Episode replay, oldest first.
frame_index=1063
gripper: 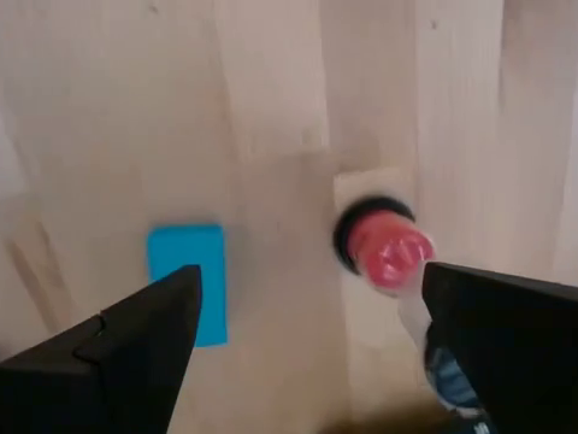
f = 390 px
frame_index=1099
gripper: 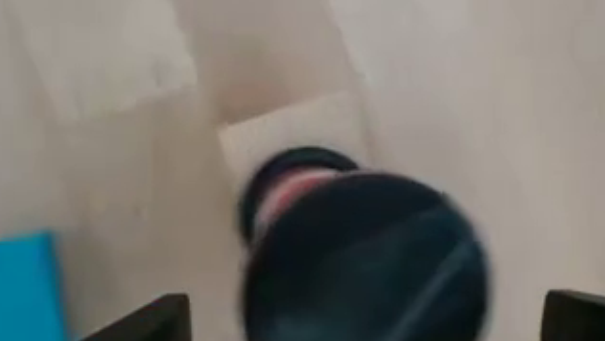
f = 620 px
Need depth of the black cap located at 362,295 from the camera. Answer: 104 mm
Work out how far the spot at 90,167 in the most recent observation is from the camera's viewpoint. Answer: 201 mm
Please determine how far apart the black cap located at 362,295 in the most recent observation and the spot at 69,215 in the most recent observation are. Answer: 129 mm
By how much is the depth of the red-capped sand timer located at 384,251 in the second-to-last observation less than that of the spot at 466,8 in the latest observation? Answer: 31 mm
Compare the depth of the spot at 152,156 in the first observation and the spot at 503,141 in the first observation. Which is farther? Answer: the spot at 503,141 in the first observation
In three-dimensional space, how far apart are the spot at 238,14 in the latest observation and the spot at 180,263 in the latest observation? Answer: 82 mm
